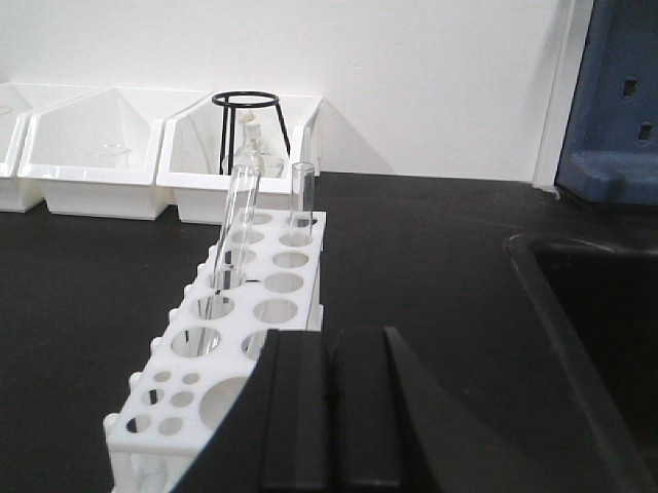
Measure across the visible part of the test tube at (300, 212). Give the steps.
Real span ≈ 5.7 cm
Edge pixels: (299, 246), (304, 162)
Apparent span = sqrt((304 - 299)^2 + (246 - 162)^2) = 84 px
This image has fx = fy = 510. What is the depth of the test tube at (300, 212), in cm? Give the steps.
Depth = focal length * real span / apparent span = 510 * 5.7 / 84 = 34.6 cm
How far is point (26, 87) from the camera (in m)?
0.755
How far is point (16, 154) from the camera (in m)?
0.571
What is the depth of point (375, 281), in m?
0.485
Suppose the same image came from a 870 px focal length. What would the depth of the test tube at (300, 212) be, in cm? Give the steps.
Depth = focal length * real span / apparent span = 870 * 5.7 / 84 = 59.0 cm
